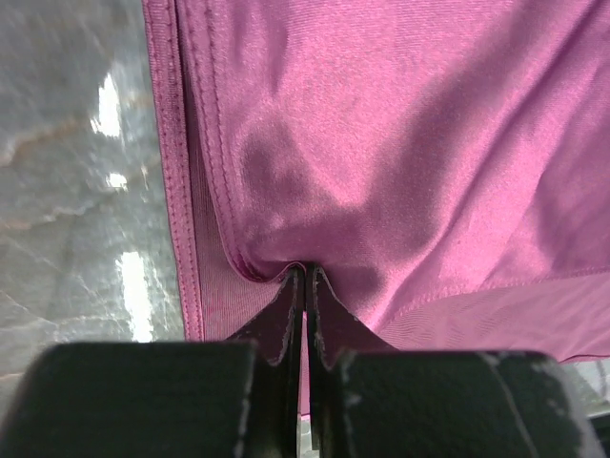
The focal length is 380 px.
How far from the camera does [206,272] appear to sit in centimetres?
14.1

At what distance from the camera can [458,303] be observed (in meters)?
0.205

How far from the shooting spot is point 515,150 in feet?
0.483

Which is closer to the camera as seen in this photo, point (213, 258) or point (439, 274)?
point (213, 258)

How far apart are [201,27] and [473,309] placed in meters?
0.195

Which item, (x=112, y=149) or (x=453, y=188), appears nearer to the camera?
(x=112, y=149)

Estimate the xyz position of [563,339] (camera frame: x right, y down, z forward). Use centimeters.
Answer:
(17.9, 7.6, 26.1)

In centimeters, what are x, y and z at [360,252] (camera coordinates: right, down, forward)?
(2.1, 0.9, 15.4)

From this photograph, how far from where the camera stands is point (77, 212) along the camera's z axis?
0.370 feet

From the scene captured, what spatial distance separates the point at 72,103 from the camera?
0.094 m

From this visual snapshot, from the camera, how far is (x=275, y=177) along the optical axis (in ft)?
0.406

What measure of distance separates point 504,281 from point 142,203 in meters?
0.183

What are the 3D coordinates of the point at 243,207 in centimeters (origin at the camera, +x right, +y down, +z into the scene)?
(-2.3, -0.8, 12.6)

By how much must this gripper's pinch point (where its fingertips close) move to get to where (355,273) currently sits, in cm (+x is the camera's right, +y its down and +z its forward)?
(2.1, -0.1, 1.0)

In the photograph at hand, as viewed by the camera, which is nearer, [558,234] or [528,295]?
[558,234]

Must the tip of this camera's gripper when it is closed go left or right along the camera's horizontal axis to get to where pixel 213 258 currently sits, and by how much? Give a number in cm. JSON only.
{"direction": "left", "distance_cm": 3.4}

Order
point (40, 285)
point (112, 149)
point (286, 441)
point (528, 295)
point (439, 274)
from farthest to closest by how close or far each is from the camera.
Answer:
point (528, 295) > point (439, 274) > point (40, 285) > point (112, 149) > point (286, 441)

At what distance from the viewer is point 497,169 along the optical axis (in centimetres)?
15.1

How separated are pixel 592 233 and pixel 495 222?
0.218ft

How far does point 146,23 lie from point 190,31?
0.033 feet

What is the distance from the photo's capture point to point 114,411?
31mm

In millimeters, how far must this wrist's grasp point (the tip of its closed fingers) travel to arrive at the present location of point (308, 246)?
13

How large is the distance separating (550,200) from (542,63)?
0.072 m

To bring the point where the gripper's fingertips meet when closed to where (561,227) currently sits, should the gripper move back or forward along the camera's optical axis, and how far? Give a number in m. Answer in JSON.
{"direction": "forward", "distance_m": 0.036}

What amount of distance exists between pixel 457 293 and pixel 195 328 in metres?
0.131

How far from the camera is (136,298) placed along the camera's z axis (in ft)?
0.459

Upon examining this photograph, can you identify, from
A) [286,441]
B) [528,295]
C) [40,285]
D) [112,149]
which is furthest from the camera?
[528,295]
